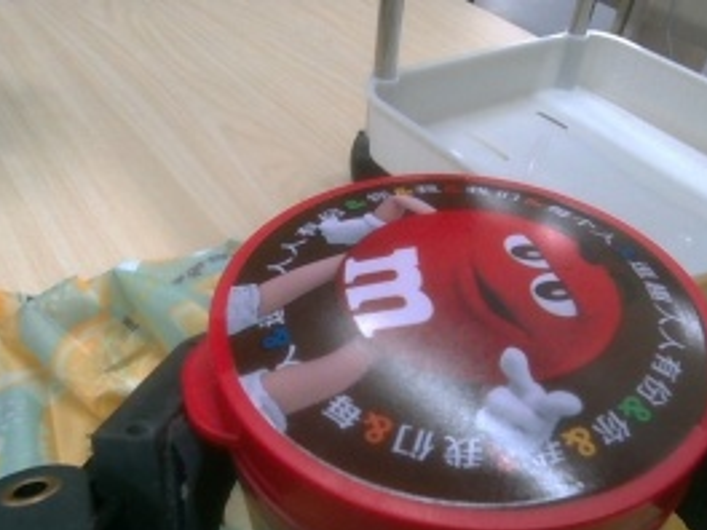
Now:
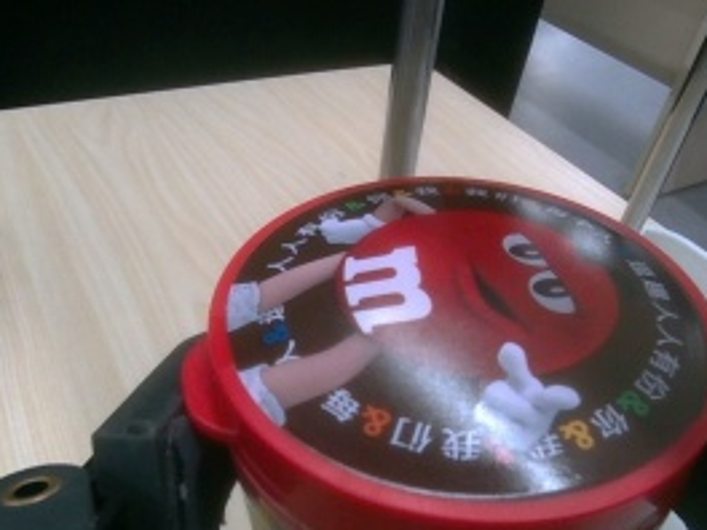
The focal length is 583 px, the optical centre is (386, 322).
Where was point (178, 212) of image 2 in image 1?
[190, 69]
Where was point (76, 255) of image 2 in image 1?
[110, 99]
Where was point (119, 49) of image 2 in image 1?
out of view
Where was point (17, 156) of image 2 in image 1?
[35, 32]
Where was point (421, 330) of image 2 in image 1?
moved
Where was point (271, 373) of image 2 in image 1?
moved
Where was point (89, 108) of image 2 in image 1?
out of view
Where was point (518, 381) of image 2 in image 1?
moved
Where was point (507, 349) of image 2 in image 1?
moved
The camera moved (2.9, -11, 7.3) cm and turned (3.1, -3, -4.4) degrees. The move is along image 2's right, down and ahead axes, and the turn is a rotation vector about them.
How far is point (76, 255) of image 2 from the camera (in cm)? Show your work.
In image 1: (110, 99)
Lens distortion: small
Without the rotation = (110, 99) rotated by (-3.1, 3, 4.4) degrees = (167, 120)
Parallax in y = 120 - 255 = -135 px
Pixels from centre = 120 - 322 = -202 px
Depth = (focal length · move down - pixels from centre · move ahead) / parallax = (583 · (-11) - (-202) · 7.3) / (-135) = (-6413 - (-1474.6)) / (-135) = -4938.4 / (-135) = 36.6 cm
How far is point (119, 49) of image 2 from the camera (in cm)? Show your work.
In image 1: out of view, so can't triangulate
Depth by eye ≈ 61.6 cm
